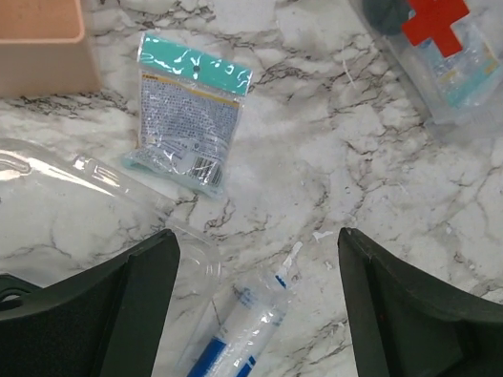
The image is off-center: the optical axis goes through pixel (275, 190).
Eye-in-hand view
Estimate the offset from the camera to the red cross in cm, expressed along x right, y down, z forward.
(10.9, -11.8, 25.4)
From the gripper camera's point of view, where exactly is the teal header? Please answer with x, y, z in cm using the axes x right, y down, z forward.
(-7.1, -8.7, 24.4)
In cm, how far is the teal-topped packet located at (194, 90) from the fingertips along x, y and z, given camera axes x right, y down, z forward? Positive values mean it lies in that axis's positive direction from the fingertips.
(-4.7, -8.6, 10.2)
